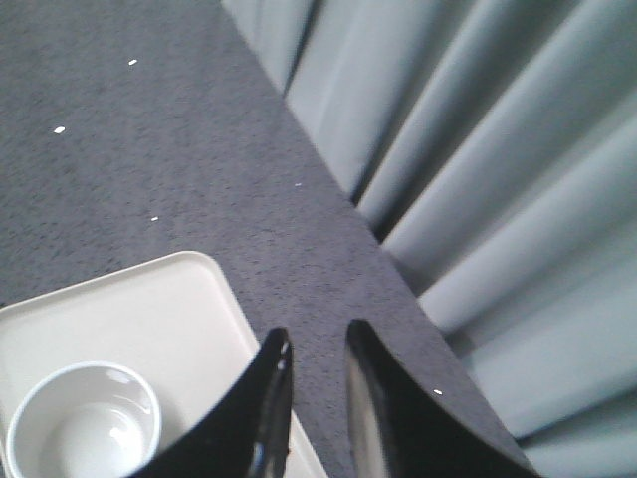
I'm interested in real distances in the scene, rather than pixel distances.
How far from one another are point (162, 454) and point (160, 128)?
23.42 inches

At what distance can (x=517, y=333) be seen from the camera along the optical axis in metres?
0.51

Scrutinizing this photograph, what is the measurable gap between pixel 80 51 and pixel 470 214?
53.7 cm

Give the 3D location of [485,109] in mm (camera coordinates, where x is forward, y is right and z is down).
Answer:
(492, 169, -118)

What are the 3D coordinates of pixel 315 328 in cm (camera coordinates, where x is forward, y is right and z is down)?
(52.1, -0.1, 10.7)

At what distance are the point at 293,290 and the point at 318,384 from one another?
0.343 ft

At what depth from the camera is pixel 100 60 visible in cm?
65.1

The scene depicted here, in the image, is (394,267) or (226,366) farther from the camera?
(394,267)

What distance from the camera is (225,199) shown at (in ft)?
1.91

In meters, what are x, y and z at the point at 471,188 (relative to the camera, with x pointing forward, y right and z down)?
(0.511, 0.162, -0.040)

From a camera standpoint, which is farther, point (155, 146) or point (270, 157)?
point (270, 157)

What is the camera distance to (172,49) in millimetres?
703

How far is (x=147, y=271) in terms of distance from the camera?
1.620 feet

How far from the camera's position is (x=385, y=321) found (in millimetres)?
553

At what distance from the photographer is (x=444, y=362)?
0.55 meters

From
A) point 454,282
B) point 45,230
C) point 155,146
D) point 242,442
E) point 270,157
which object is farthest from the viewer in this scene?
point 270,157

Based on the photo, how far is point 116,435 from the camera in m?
0.40

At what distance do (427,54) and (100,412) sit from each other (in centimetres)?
45.4

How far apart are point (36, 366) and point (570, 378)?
0.47 metres

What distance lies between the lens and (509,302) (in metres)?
0.52

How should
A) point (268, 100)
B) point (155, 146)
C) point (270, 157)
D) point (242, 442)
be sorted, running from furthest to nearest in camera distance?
1. point (268, 100)
2. point (270, 157)
3. point (155, 146)
4. point (242, 442)

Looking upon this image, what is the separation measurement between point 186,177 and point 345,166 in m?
0.20

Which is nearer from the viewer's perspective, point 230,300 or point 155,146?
point 230,300
